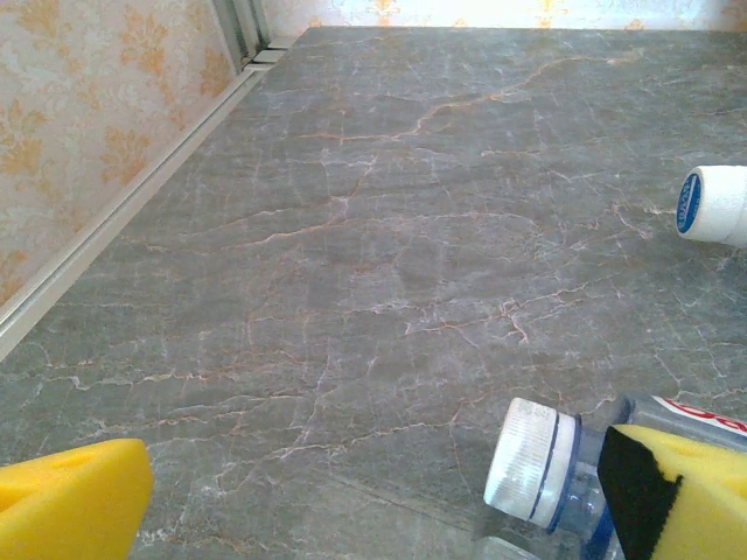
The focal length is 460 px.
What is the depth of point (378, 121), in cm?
31.2
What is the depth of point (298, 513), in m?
0.16
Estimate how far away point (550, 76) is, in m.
0.33
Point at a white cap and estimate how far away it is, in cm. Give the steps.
Position in the image: (532, 454)
Opposite edges: (515, 516), (548, 407)
Size in pixels = √((548 - 515)² + (516 - 407)²) = 114 px
Physical size ≈ 3.0 cm
Depth = focal length × physical size / size in pixels = 460 × 3.0 / 114 = 12.1 cm
